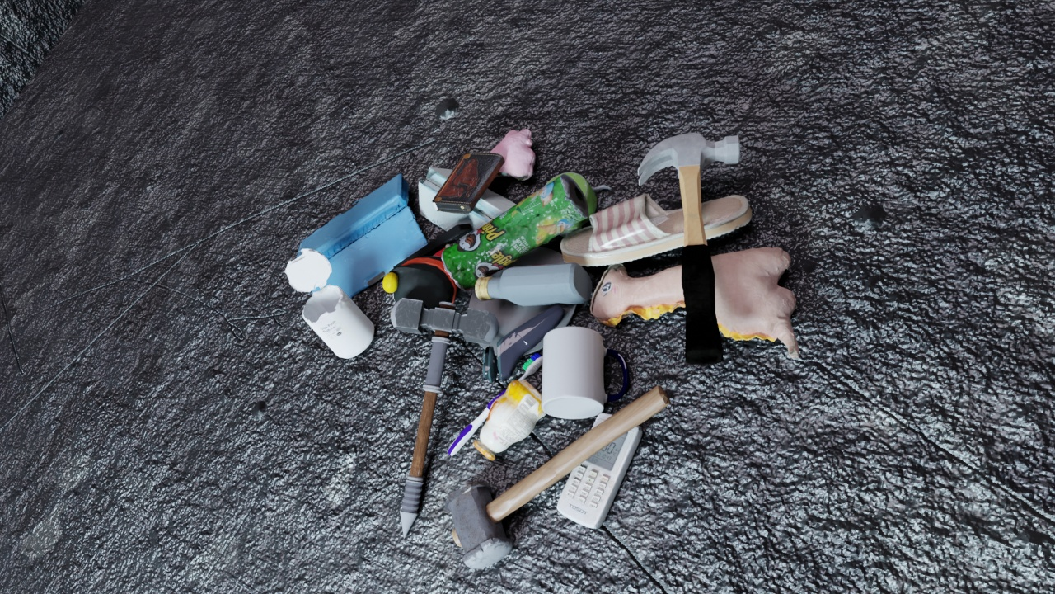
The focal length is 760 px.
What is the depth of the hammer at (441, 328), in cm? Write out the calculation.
Edges: (397, 300), (406, 535)
Real span across the view ≈ 32.5 cm
Apparent span = √((406 - 397)² + (535 - 300)²) = 235 px
Depth = focal length × real span / apparent span = 760 × 32.5 / 235 = 105.1 cm
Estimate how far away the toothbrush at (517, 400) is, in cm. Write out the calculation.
Edges: (542, 358), (448, 455)
Real span across the view ≈ 18.6 cm
Apparent span = √((542 - 448)² + (455 - 358)²) = 135 px
Depth = focal length × real span / apparent span = 760 × 18.6 / 135 = 104.7 cm
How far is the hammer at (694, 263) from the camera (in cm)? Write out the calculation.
Edges: (705, 139), (686, 361)
Real span across the view ≈ 27.3 cm
Apparent span = √((705 - 686)² + (361 - 139)²) = 223 px
Depth = focal length × real span / apparent span = 760 × 27.3 / 223 = 93.0 cm
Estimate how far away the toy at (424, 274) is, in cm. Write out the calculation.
Edges: (385, 291), (448, 271)
Real span across the view ≈ 10.1 cm
Apparent span = √((448 - 385)² + (291 - 271)²) = 66 px
Depth = focal length × real span / apparent span = 760 × 10.1 / 66 = 116.3 cm
